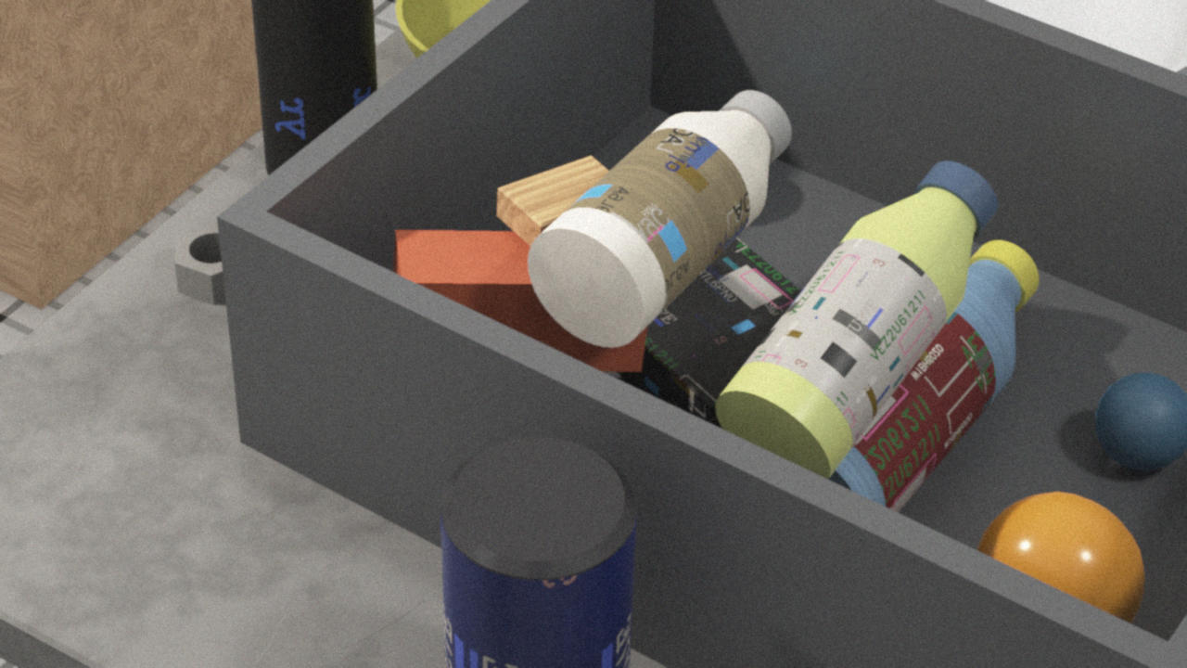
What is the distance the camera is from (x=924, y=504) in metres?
1.019

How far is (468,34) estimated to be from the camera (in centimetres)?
105.2

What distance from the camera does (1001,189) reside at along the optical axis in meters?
1.115

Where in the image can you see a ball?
[1142,421]

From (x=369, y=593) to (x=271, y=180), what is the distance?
16.4cm

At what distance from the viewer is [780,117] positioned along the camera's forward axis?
102.4 centimetres

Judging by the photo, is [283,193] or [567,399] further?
[283,193]

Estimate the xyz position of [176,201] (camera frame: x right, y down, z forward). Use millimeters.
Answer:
(-435, -138, 2642)

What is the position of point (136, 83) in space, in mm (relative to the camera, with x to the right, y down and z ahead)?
(-451, -247, 2503)

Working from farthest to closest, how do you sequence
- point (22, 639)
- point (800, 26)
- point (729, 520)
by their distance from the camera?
point (800, 26) → point (22, 639) → point (729, 520)

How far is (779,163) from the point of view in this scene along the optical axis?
3.876ft

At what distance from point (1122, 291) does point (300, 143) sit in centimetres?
36.9

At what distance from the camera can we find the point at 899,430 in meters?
0.969

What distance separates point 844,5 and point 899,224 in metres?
0.196

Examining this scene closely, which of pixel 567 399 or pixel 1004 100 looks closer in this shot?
pixel 567 399

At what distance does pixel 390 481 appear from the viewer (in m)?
0.994

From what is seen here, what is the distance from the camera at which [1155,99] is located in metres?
1.040

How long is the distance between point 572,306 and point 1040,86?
240 millimetres
